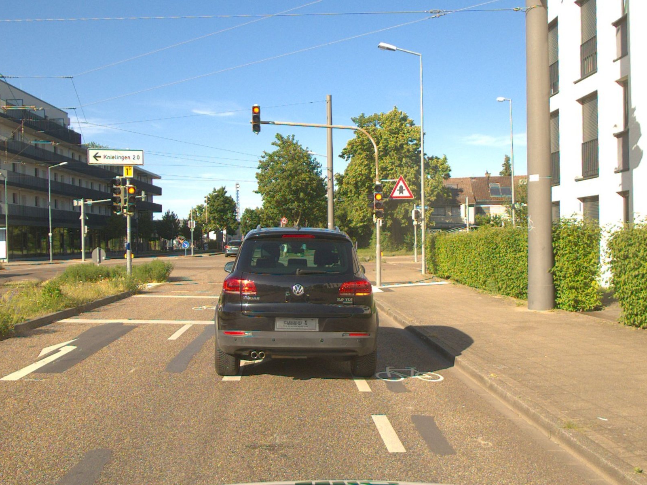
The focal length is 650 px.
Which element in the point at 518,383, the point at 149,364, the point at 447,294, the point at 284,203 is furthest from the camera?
the point at 284,203

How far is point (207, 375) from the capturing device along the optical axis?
24.2ft

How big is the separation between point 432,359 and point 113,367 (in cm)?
407

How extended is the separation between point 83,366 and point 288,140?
65.3 metres

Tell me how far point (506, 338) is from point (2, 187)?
59.8 metres

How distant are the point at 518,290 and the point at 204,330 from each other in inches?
308

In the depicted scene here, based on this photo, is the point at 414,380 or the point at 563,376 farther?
the point at 414,380

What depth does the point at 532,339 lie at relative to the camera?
9.27m

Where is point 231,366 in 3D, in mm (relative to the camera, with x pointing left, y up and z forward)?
(1018, -1308, 7220)

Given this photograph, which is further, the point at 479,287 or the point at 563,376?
the point at 479,287

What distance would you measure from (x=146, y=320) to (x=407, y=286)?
34.9 ft

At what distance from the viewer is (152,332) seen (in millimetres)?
10891

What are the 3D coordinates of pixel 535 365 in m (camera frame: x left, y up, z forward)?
(-2.44, -1.35, 7.54)

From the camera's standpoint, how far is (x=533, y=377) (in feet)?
22.7

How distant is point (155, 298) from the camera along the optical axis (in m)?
17.4

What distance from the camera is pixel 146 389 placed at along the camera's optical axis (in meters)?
6.76

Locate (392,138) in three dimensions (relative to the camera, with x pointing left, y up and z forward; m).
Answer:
(-5.51, 7.86, 51.86)

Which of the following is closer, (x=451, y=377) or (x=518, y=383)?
(x=518, y=383)

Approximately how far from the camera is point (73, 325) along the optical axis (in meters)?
11.6

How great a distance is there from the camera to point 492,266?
16.9 meters

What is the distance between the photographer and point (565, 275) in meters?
12.9

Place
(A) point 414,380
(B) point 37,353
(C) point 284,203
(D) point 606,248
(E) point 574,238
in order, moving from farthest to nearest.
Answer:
(C) point 284,203, (E) point 574,238, (D) point 606,248, (B) point 37,353, (A) point 414,380

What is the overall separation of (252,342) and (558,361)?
11.9ft
